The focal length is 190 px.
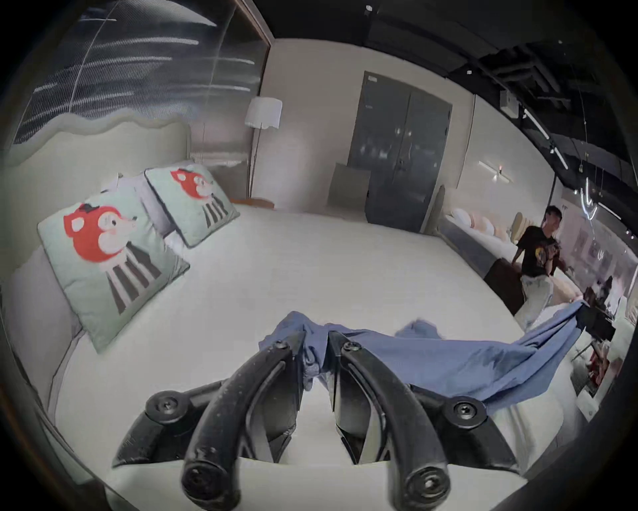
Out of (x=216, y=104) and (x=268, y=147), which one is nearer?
(x=216, y=104)

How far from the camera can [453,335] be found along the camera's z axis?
458 millimetres

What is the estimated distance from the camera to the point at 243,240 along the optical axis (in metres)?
0.770

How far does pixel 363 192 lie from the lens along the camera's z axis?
1.764 metres

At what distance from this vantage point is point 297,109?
2.059 metres

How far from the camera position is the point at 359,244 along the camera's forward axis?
36.26 inches

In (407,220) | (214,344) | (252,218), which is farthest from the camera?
(407,220)

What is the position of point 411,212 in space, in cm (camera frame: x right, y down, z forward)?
(148.0, -68.4, 275.7)

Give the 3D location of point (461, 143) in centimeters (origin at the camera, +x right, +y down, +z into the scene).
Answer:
(226.3, -178.1, 209.4)

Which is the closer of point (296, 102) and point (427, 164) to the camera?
point (296, 102)

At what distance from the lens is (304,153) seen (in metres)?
2.365

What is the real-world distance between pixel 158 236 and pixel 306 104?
254.0cm

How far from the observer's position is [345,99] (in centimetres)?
197.7

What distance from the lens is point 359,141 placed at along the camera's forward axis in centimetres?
227.4

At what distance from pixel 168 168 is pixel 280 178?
2045 mm

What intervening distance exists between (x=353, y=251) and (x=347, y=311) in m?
0.389

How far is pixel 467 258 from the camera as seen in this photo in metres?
1.829

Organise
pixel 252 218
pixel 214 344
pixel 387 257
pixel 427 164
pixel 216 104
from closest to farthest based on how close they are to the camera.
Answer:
1. pixel 214 344
2. pixel 387 257
3. pixel 252 218
4. pixel 216 104
5. pixel 427 164

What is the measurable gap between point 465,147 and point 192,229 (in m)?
3.606

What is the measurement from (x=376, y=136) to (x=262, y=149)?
1618mm

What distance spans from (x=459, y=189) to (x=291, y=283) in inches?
129.25

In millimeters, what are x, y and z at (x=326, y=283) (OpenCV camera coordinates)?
(22, 92, 612)

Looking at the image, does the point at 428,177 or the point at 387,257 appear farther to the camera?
the point at 428,177
